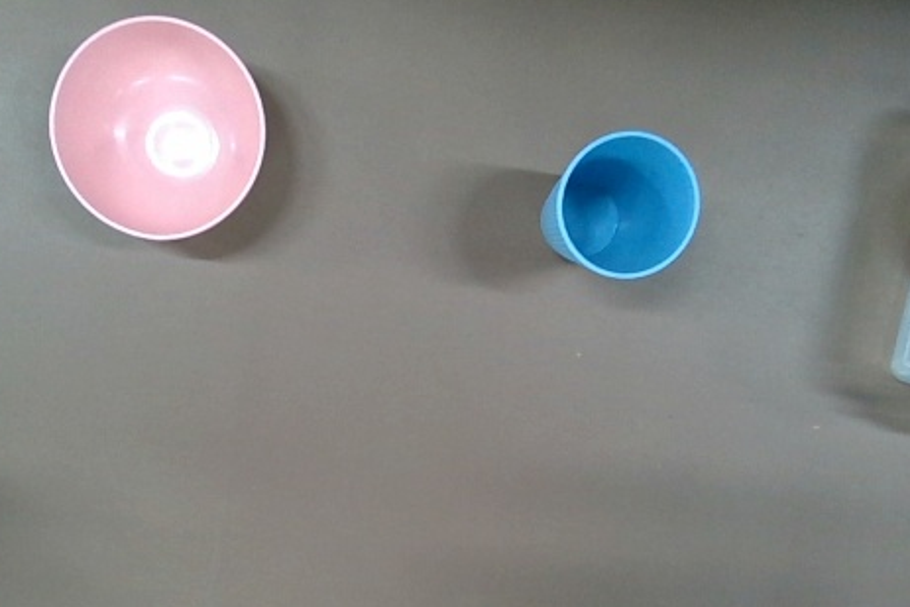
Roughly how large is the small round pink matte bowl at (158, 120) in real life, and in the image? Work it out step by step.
Physical size ≈ 13.6 cm
Edge pixels: (157, 16), (157, 238)
Size in pixels = 238 − 16 = 222 px
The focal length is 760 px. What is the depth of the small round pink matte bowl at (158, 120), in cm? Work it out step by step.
Distance from the camera = focal length × physical size / size in pixels = 760 × 13.6 / 222 = 46.6 cm
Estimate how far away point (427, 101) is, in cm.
52.8
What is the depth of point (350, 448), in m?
0.565
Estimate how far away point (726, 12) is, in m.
0.523
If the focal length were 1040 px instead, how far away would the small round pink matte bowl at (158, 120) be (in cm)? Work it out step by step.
Distance from the camera = focal length × physical size / size in pixels = 1040 × 13.6 / 222 = 63.7 cm
